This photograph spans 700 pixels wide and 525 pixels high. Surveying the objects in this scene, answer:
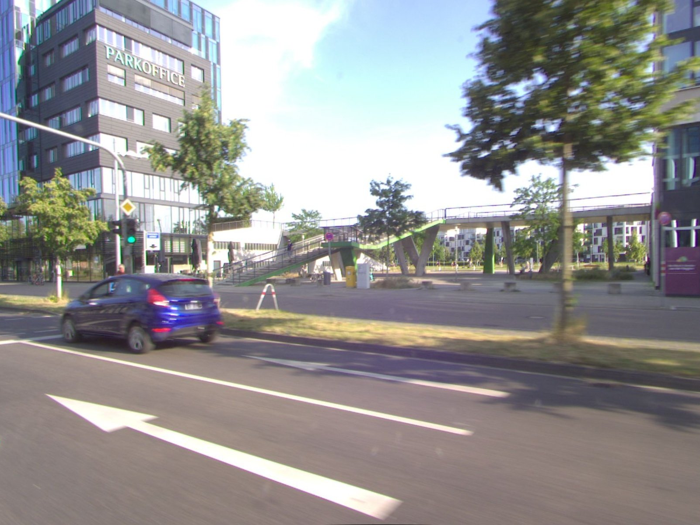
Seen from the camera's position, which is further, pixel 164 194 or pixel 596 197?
pixel 164 194

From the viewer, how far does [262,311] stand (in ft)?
49.9

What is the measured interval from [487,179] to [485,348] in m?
3.63

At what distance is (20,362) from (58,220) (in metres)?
13.0

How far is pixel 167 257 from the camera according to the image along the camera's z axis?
160ft

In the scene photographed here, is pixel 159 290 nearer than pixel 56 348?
Yes

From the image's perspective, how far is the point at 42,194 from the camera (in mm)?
19011

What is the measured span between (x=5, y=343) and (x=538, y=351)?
34.8 ft

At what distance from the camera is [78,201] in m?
19.1

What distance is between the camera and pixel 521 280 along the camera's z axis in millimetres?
34941

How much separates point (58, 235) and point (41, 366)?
13387 millimetres

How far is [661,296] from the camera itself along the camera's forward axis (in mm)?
17902

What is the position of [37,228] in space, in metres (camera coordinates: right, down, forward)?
(-12.46, -1.32, 18.10)

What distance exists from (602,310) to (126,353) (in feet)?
47.3

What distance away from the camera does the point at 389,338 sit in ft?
27.6

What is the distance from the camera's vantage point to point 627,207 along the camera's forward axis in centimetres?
3787

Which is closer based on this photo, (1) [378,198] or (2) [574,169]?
(2) [574,169]

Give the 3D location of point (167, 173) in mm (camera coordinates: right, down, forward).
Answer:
(-5180, -2427, 12661)

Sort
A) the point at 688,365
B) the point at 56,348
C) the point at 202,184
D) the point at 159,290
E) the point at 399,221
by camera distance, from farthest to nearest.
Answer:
1. the point at 399,221
2. the point at 202,184
3. the point at 56,348
4. the point at 159,290
5. the point at 688,365

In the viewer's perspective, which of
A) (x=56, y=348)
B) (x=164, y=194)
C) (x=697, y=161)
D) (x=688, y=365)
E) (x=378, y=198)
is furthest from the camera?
(x=164, y=194)

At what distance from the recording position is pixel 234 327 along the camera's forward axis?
8772 mm

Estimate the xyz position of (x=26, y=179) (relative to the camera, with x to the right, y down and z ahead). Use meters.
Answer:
(-13.19, -3.26, 18.53)

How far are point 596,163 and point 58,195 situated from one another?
19.5 metres
